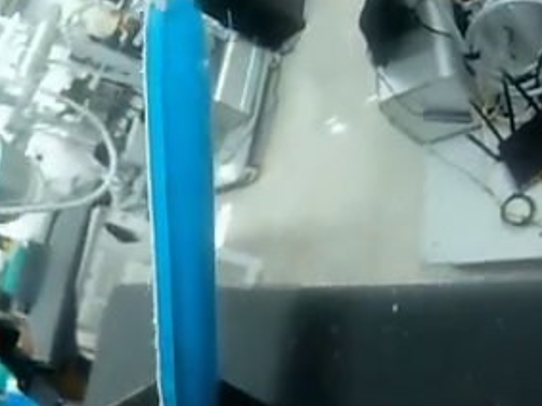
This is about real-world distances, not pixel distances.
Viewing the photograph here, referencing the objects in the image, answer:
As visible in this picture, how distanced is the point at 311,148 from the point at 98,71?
119.3 cm

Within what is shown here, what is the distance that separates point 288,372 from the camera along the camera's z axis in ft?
0.87

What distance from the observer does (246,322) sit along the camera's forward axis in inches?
12.82

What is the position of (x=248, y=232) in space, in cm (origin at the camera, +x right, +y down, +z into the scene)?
(-10.0, 13.0, 177.6)

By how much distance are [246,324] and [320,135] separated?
133.9 centimetres

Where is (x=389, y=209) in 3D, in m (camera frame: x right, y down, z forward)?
(0.359, 0.015, 1.185)

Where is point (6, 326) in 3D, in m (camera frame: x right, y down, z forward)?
(-0.209, 0.098, 0.263)

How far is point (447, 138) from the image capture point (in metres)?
0.98

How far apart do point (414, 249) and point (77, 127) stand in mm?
3387

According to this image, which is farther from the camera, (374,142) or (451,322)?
(374,142)

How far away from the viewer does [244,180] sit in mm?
1902

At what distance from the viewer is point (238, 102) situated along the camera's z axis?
1887mm

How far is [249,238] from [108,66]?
1.17m

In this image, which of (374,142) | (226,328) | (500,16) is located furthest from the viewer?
(374,142)

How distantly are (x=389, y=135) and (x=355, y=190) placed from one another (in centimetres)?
21.8

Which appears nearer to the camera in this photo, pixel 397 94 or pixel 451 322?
pixel 451 322

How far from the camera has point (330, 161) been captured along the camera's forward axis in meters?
1.49

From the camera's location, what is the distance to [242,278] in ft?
5.25

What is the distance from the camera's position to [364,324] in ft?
0.76

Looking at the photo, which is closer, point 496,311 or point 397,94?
point 496,311

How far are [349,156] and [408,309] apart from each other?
1.24m

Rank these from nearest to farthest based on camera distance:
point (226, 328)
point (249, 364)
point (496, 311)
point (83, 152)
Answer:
point (496, 311), point (249, 364), point (226, 328), point (83, 152)

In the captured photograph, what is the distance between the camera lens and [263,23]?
1.98m
